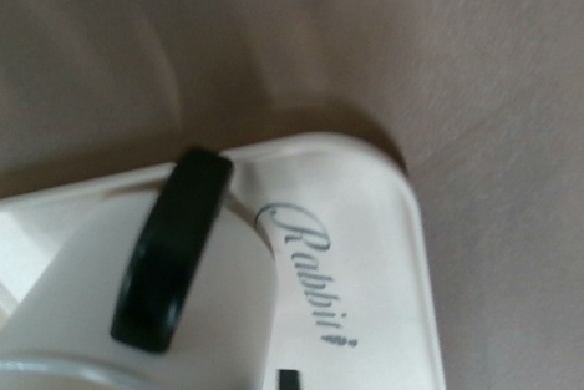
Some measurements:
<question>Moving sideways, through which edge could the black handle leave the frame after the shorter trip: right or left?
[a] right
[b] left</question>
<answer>b</answer>
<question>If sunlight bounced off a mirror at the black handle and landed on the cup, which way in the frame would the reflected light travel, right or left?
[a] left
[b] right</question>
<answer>a</answer>
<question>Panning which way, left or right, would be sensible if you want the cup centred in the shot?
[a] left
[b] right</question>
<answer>a</answer>
